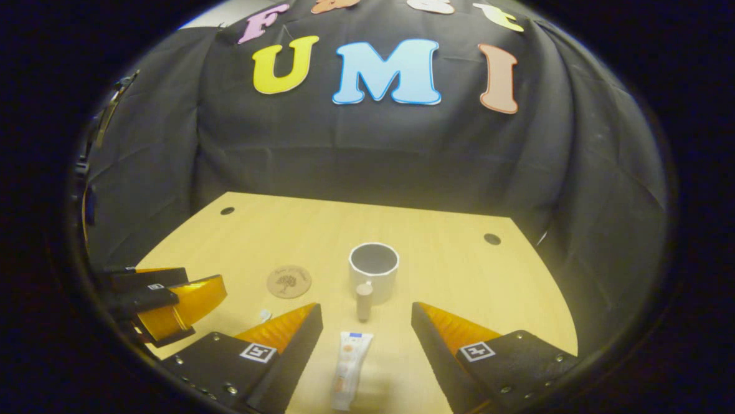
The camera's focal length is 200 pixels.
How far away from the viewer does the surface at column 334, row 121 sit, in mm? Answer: 619 mm.
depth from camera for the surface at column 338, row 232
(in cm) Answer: 50.4 cm.
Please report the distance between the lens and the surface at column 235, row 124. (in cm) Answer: 67.2 cm.
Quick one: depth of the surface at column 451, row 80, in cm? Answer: 47.5 cm.
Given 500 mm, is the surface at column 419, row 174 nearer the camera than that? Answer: No.
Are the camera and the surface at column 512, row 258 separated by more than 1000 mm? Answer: No.
